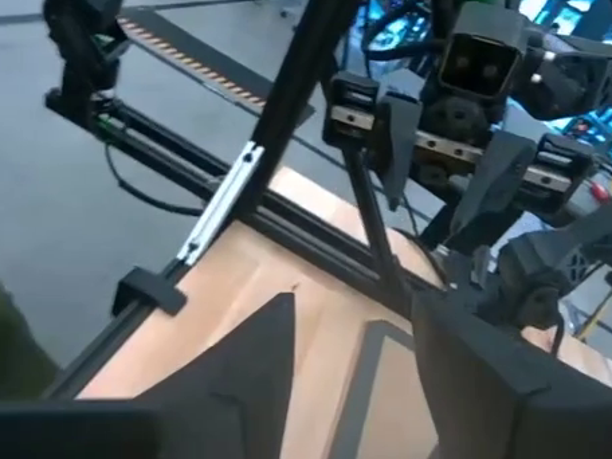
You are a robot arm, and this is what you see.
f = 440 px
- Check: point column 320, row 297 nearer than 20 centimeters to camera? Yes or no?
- no
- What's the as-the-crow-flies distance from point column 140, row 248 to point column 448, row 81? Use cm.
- 132.9 centimeters
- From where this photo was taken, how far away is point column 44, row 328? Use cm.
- 113.0 centimeters
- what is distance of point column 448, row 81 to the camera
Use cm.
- 29.0 centimeters
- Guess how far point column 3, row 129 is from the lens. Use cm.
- 157.7 centimeters
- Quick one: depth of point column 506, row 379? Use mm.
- 64 millimeters
